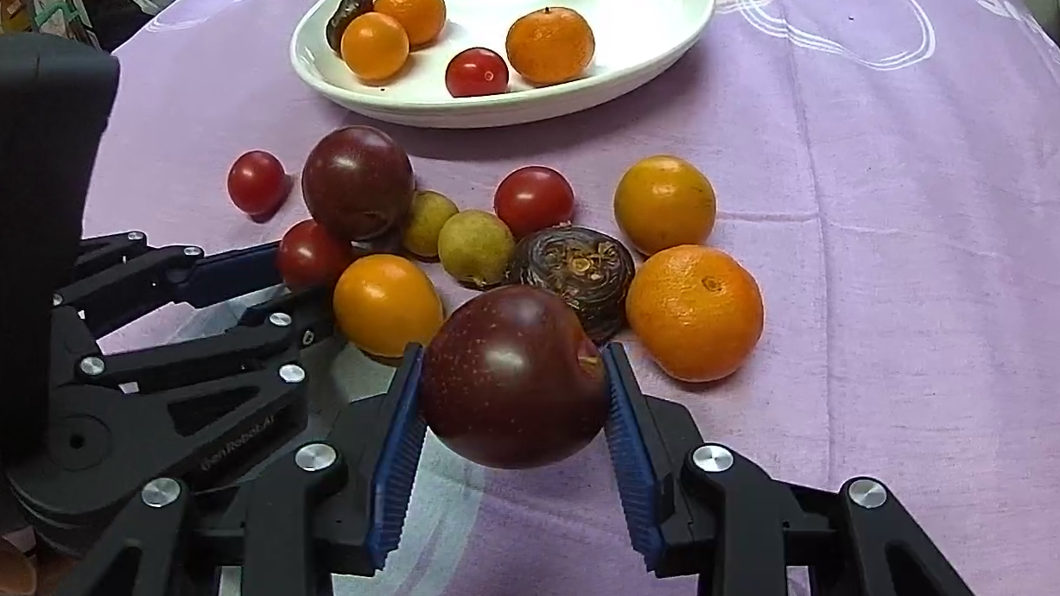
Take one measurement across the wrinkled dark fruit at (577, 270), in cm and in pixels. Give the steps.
Actual size ≈ 3.9 cm
Endpoints: (526, 237), (624, 302)
Size in pixels = √((624 - 526)² + (302 - 237)²) = 118 px
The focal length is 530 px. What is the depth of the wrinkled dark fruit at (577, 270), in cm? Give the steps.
Distance from the camera = focal length · actual size / size in pixels = 530 · 3.9 / 118 = 17.5 cm
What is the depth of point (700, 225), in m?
0.18
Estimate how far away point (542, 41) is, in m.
0.25
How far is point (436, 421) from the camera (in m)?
0.10
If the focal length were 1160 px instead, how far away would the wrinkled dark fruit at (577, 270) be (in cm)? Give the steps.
Distance from the camera = focal length · actual size / size in pixels = 1160 · 3.9 / 118 = 38.3 cm
